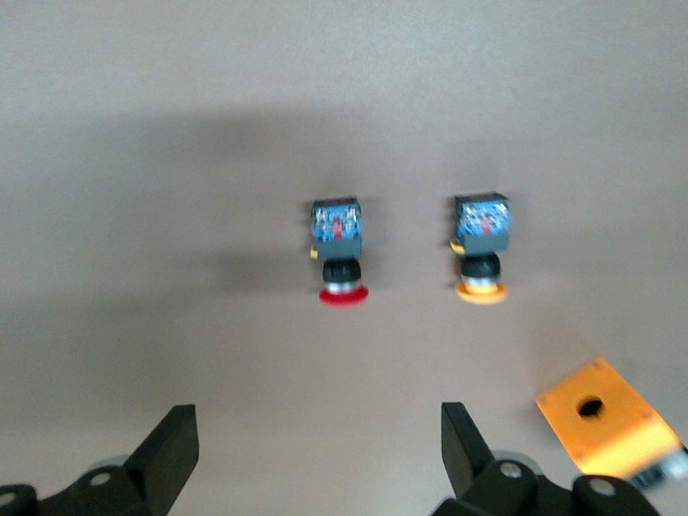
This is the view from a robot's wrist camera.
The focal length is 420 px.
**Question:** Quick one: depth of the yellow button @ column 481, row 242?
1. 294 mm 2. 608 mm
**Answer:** 1

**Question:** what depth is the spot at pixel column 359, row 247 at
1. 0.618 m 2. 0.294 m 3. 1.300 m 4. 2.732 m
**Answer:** 2

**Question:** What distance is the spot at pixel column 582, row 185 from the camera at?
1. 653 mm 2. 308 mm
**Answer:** 2

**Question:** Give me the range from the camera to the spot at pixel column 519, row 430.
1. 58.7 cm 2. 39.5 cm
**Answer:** 2

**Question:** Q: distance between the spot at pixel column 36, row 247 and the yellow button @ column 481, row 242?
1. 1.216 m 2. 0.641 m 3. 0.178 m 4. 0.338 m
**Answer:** 4

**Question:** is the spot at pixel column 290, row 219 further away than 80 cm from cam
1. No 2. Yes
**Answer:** 1

